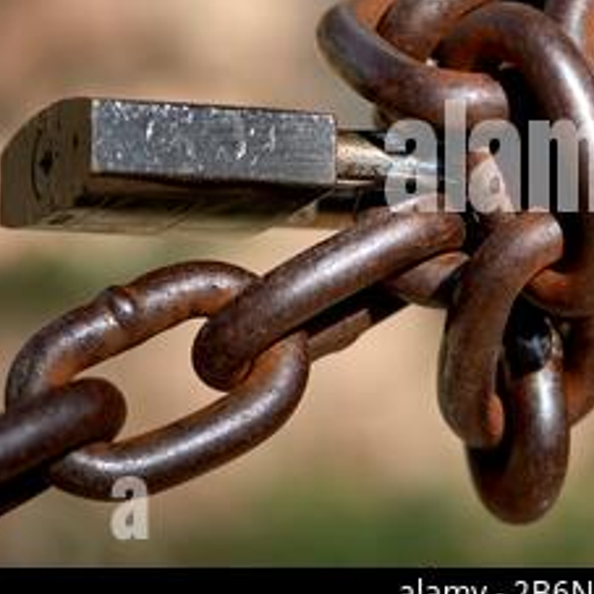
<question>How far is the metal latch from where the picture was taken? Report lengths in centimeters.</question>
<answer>32.6 centimetres.</answer>
